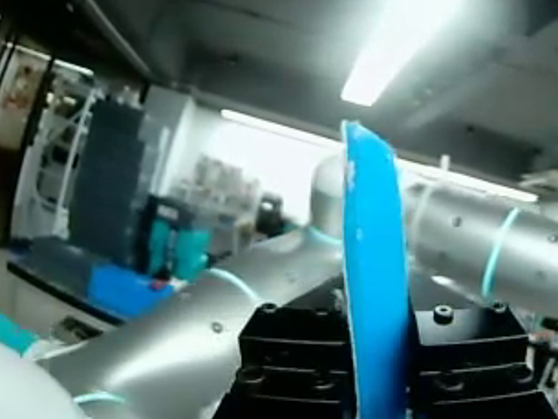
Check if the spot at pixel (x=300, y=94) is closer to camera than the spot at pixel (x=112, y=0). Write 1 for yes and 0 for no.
0
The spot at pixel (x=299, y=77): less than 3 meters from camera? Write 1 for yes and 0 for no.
0
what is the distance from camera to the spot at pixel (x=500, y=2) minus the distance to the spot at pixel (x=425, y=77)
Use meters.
About -1.44 meters.
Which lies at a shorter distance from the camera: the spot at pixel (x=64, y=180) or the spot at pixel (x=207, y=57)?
The spot at pixel (x=64, y=180).
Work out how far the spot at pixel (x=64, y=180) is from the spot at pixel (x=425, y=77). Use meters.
About 4.00 meters.
